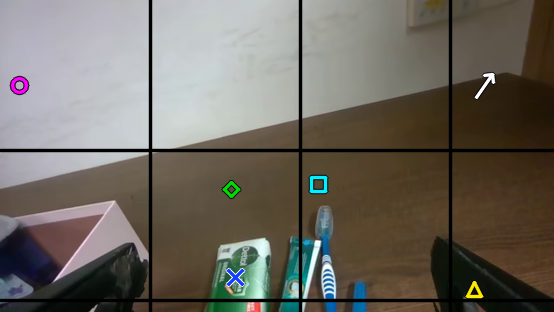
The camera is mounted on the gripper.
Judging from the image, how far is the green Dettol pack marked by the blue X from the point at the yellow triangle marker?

22.0 cm.

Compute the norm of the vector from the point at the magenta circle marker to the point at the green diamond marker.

48.3 cm.

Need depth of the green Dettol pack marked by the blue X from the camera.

25.8 cm.

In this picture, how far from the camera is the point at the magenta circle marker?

54.5 cm.

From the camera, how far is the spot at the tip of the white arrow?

62.4 cm.

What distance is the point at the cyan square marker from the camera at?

40.9 cm.

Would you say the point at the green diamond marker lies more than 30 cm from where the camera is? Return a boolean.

True

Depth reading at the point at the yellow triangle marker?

7.1 cm.

